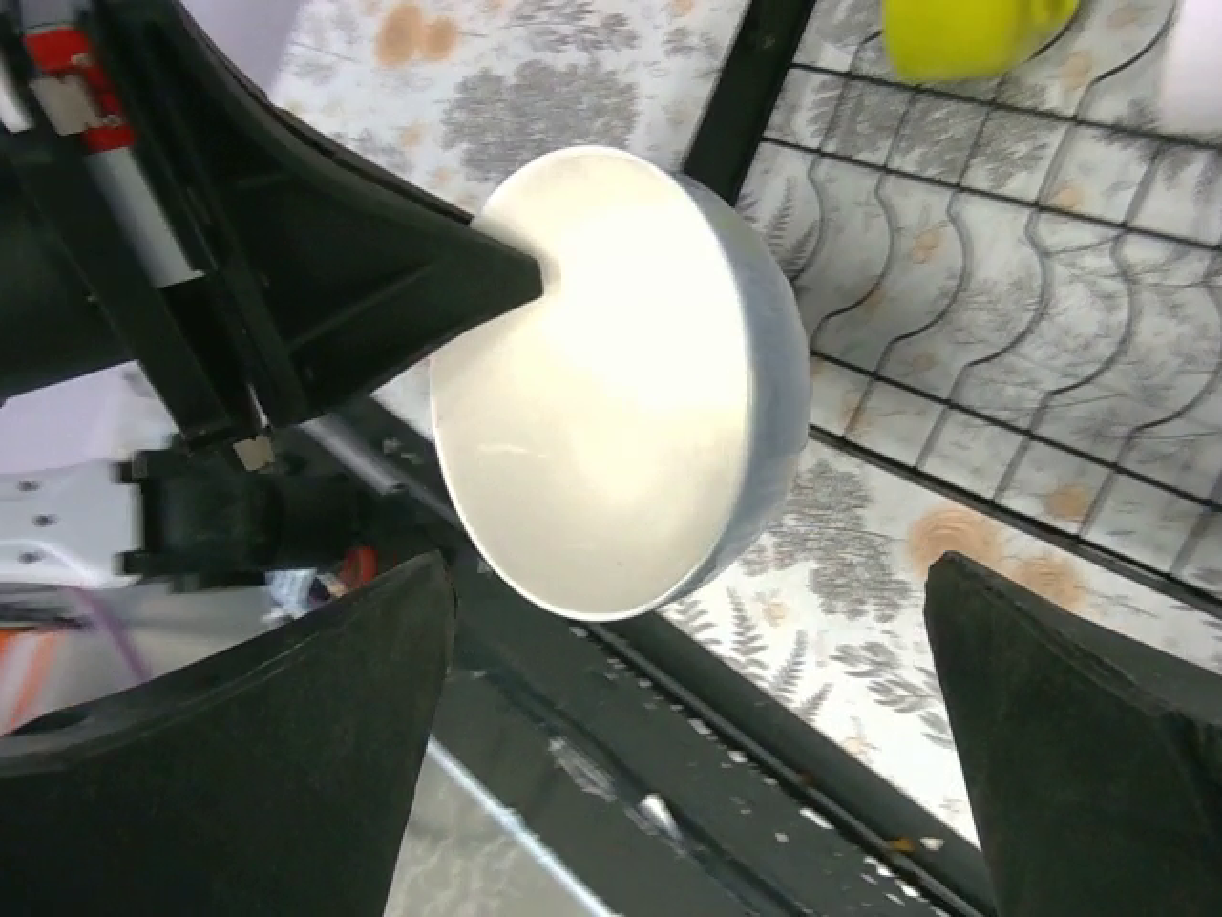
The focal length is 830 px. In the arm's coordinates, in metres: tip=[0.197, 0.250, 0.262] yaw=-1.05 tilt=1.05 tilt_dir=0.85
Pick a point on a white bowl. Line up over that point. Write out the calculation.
White bowl: at (619, 400)
Going straight down, the gripper lands at: (971, 550)
Gap right in the picture ~ -0.070 m
Gap up in the picture ~ 0.048 m
Picture right, in the arm's axes = (cos(yaw), sin(yaw)) = (cos(-1.05), sin(-1.05)) = (0.498, -0.867)
Picture up, in the arm's axes = (-sin(yaw), cos(yaw)) = (0.867, 0.498)
Move = gap right * picture right + gap up * picture up = -0.070 * (0.498, -0.867) + 0.048 * (0.867, 0.498) = (0.007, 0.085) m
Target = tip + move = (0.197, 0.250) + (0.007, 0.085) = (0.204, 0.335) m
Length of the move = sqrt(0.007**2 + 0.085**2) = 0.085 m
Lined up before the move (within 0.02 m)? 0.085 >= 0.02, so no
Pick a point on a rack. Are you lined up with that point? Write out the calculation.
Rack: at (1137, 316)
Going straight down, the gripper lands at: (971, 550)
Gap right in the picture ~ 0.071 m
Gap up in the picture ~ 0.099 m
Picture right, in the arm's axes = (cos(yaw), sin(yaw)) = (cos(-1.05), sin(-1.05)) = (0.498, -0.867)
Picture up, in the arm's axes = (-sin(yaw), cos(yaw)) = (0.867, 0.498)
Move = gap right * picture right + gap up * picture up = 0.071 * (0.498, -0.867) + 0.099 * (0.867, 0.498) = (0.121, -0.012) m
Target = tip + move = (0.197, 0.250) + (0.121, -0.012) = (0.318, 0.238) m
Length of the move = sqrt(0.121**2 + (-0.012)**2) = 0.122 m
Lined up (within 0.02 m)? 0.122 >= 0.02, so no
